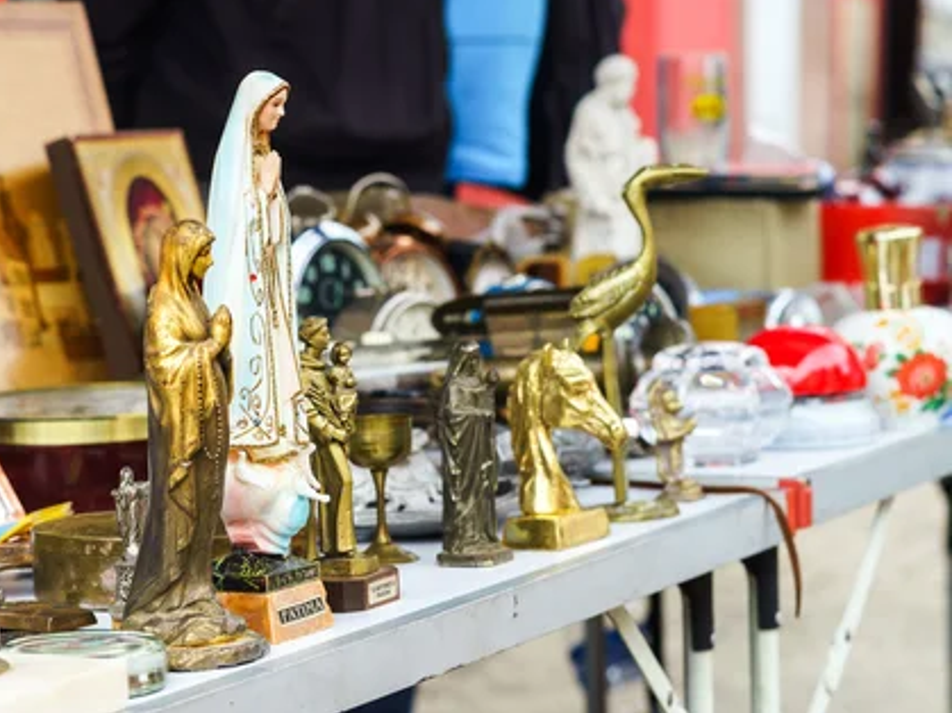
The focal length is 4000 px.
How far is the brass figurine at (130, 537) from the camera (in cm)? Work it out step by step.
Opposite edges: (129, 466), (121, 617)
Actual size ≈ 8.6 cm
Size in pixels = √((129 − 121)² + (617 − 466)²) = 151 px
Distance from the camera = focal length × actual size ÷ size in pixels = 4000 × 8.6 ÷ 151 = 227.8 cm
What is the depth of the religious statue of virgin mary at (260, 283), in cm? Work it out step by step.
Opposite edges: (241, 81), (278, 555)
Actual size ≈ 26.9 cm
Size in pixels = √((278 − 241)² + (555 − 81)²) = 475 px
Distance from the camera = focal length × actual size ÷ size in pixels = 4000 × 26.9 ÷ 475 = 226.5 cm
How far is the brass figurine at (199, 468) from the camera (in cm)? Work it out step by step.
Opposite edges: (168, 228), (216, 669)
Actual size ≈ 24.1 cm
Size in pixels = √((216 − 168)² + (669 − 228)²) = 444 px
Distance from the camera = focal length × actual size ÷ size in pixels = 4000 × 24.1 ÷ 444 = 217.1 cm
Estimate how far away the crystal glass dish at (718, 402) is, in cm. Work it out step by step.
Opposite edges: (630, 404), (791, 404)
Actual size ≈ 11.2 cm
Size in pixels = 791 − 630 = 161 px
Distance from the camera = focal length × actual size ÷ size in pixels = 4000 × 11.2 ÷ 161 = 278.3 cm
